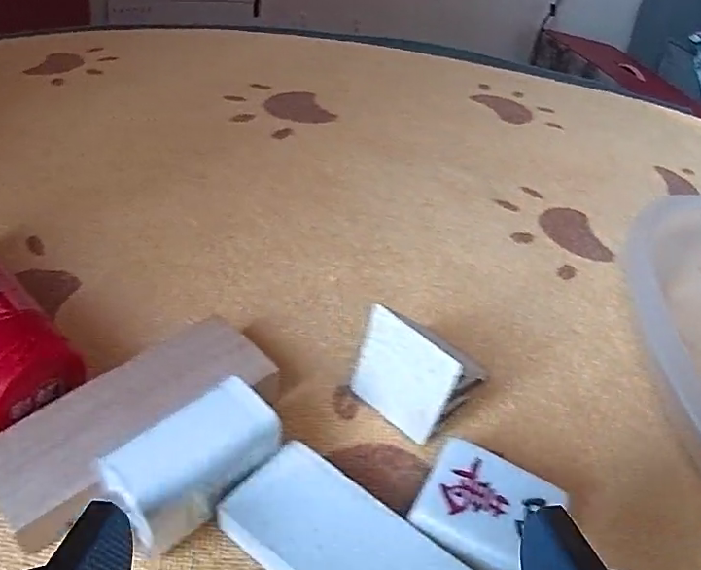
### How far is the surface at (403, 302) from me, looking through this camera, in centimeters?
22.2

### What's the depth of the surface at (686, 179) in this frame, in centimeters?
37.1

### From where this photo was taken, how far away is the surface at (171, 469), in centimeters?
12.7

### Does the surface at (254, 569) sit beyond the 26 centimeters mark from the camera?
no

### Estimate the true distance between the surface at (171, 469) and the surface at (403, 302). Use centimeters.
11.8

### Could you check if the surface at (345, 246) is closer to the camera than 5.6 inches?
no

